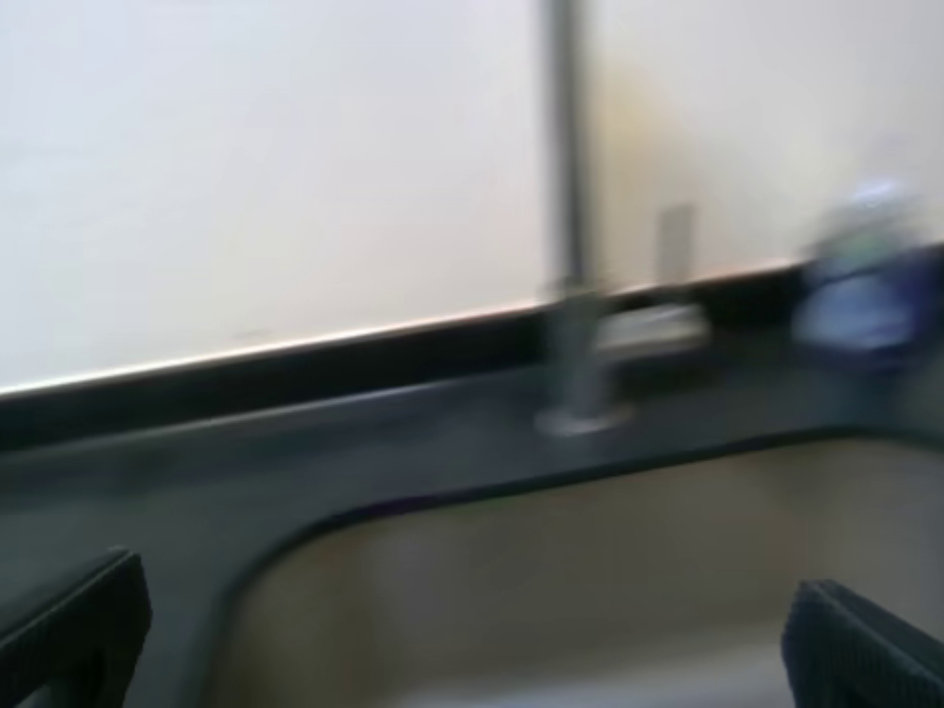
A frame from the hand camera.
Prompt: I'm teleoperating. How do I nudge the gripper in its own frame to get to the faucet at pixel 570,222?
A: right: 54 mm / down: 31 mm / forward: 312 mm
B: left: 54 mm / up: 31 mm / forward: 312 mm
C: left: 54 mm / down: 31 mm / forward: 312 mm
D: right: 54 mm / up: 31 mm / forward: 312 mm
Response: A

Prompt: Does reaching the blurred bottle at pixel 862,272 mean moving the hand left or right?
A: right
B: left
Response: A

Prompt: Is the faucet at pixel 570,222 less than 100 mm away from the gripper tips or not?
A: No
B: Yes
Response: A

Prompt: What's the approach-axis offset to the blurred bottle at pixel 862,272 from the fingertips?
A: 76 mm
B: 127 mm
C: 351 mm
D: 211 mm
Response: C

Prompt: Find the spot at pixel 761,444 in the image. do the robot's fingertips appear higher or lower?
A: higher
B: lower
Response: B

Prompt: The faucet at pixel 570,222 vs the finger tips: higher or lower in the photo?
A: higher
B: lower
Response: A

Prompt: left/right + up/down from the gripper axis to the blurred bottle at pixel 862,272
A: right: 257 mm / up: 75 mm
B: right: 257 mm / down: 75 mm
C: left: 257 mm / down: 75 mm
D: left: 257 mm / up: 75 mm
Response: B

